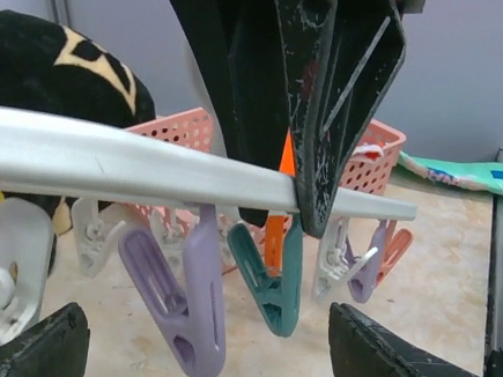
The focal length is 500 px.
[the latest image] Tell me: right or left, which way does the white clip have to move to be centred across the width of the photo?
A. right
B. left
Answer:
B
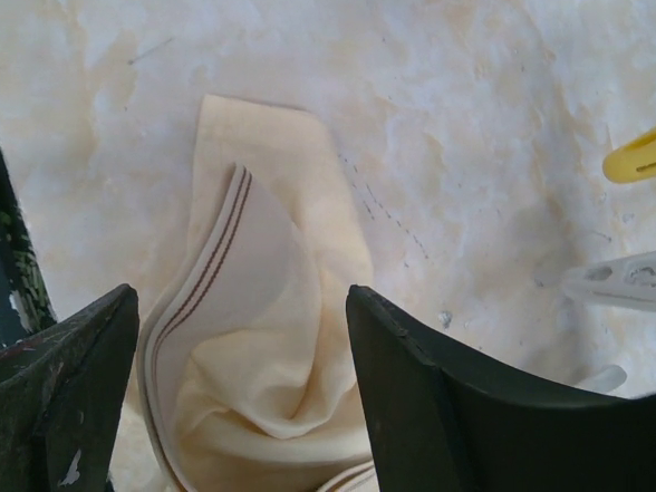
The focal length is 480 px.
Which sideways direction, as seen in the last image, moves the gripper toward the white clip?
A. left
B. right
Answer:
B
